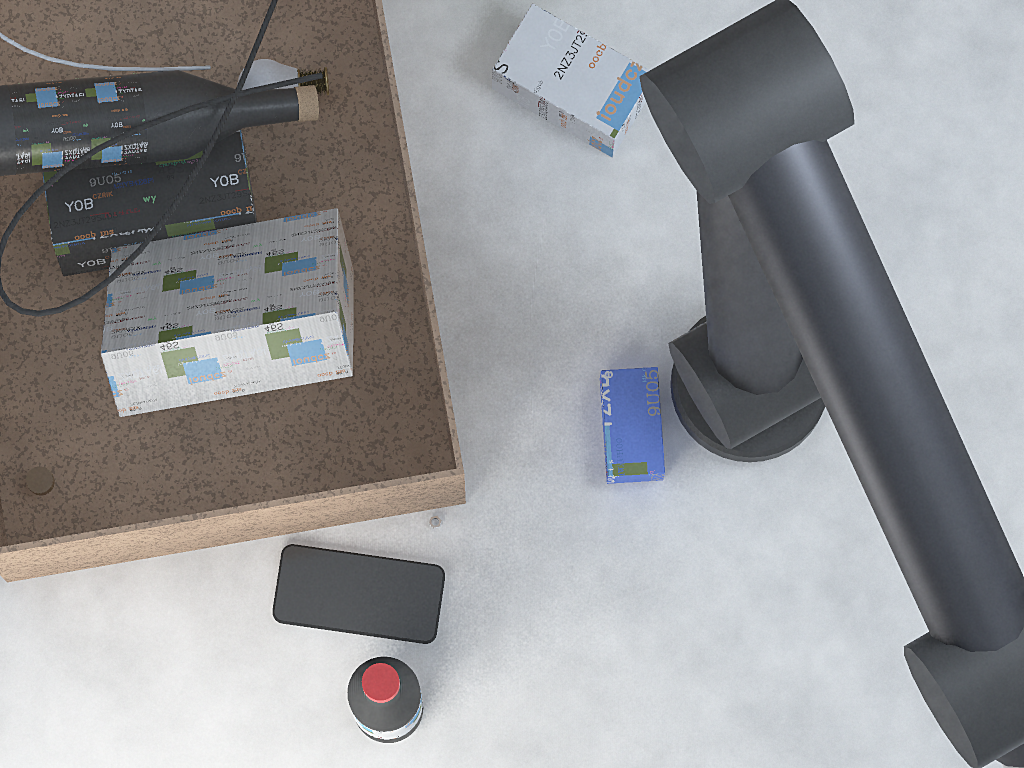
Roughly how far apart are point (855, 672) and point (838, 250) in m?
0.720

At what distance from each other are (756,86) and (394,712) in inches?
29.06

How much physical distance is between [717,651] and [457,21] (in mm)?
601

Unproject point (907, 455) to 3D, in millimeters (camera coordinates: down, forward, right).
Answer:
(50, 2719, 279)

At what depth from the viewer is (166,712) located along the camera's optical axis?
330.0cm

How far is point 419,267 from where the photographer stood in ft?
10.861

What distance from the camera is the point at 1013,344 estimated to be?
3.359 metres

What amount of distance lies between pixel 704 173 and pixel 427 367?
0.744 meters

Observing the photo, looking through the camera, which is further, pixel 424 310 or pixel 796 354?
pixel 424 310

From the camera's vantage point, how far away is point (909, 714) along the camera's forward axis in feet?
10.836

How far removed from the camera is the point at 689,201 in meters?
3.380

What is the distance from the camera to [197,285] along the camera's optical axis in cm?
322.9

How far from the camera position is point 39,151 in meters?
3.226

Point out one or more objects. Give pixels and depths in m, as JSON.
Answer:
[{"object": "phone", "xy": [358, 594], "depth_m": 3.310}]

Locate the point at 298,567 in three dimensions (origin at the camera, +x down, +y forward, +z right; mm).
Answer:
(158, 3314, -183)

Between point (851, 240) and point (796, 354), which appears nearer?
point (851, 240)

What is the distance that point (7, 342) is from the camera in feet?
10.998

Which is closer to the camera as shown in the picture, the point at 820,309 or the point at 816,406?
the point at 820,309
